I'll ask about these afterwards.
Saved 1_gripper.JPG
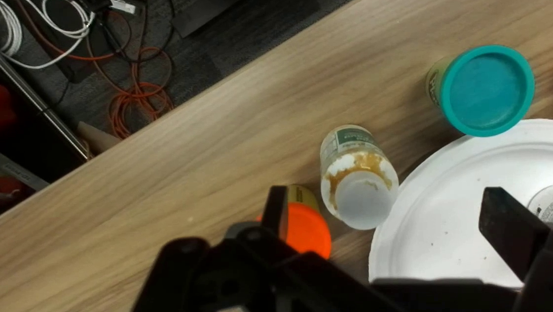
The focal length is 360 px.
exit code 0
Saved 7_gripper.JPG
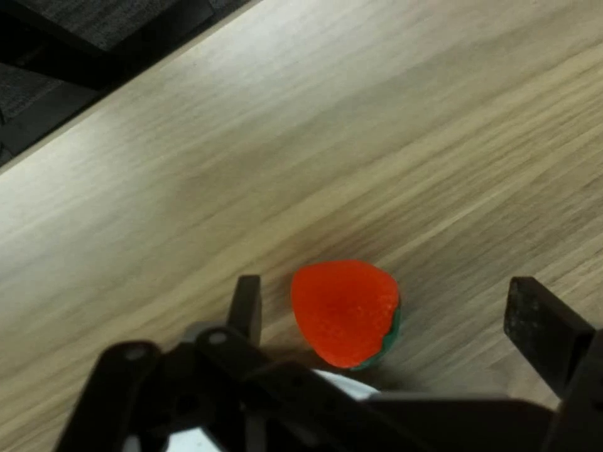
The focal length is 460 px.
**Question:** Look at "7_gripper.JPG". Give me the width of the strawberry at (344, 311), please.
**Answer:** 42 millimeters.

